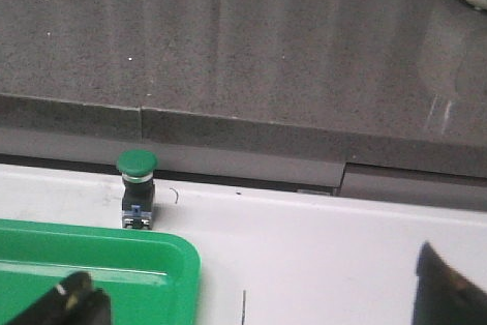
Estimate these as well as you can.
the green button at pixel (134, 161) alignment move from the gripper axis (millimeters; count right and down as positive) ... -113, 95
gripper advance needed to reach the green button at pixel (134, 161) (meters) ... 0.353
